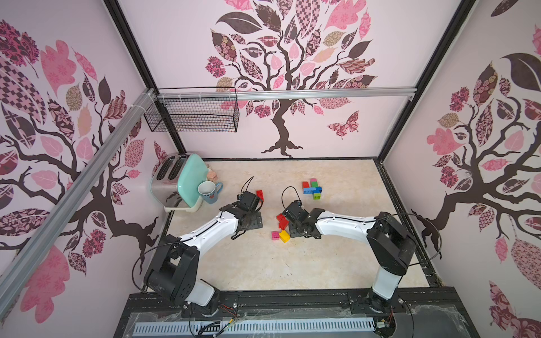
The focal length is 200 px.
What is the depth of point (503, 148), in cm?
60.7
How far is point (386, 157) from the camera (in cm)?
124.2
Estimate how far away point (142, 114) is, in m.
0.812
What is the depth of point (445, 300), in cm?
77.1
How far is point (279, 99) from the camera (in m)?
0.994
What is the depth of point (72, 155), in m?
0.569
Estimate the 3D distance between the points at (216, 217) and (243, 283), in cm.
37.6
